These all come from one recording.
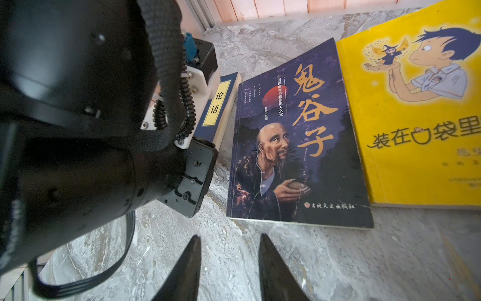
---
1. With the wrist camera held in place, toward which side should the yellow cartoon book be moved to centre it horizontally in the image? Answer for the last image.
Left
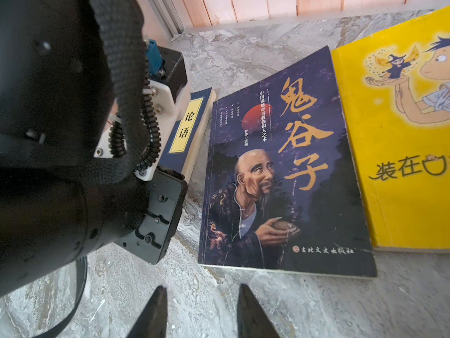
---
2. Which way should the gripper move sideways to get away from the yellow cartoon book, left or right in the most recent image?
Left
